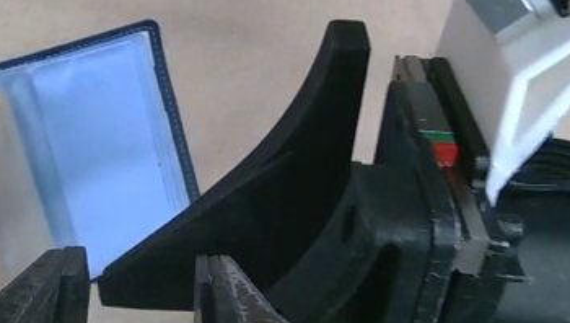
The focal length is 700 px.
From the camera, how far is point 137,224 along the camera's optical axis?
30.9cm

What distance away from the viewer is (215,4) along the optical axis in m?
0.336

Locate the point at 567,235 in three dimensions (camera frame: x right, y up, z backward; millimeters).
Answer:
(64, -17, -176)

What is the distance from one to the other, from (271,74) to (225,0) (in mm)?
46

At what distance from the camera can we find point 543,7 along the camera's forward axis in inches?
5.67

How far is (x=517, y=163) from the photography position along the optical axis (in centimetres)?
15.4

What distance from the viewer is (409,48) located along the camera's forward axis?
436 mm

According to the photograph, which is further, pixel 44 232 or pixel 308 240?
pixel 44 232

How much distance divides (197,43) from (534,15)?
0.209 meters

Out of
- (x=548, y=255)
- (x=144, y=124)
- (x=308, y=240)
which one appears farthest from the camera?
(x=144, y=124)

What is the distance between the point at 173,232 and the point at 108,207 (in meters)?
0.088

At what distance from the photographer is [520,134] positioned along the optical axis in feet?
0.497

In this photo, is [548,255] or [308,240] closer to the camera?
[548,255]

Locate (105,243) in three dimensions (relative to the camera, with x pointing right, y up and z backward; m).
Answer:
(-0.079, -0.036, -0.299)

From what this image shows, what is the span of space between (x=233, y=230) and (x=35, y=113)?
10.7 centimetres

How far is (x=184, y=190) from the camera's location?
32.5cm

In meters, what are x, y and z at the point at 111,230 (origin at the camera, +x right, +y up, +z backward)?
(-0.077, -0.030, -0.300)

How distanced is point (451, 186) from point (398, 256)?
0.85 inches

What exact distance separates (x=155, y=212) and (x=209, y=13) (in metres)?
0.099

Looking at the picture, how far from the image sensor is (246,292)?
116 millimetres

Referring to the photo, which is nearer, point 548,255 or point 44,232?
point 548,255

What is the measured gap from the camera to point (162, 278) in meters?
0.230

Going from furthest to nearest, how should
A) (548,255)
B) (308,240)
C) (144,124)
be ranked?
1. (144,124)
2. (308,240)
3. (548,255)
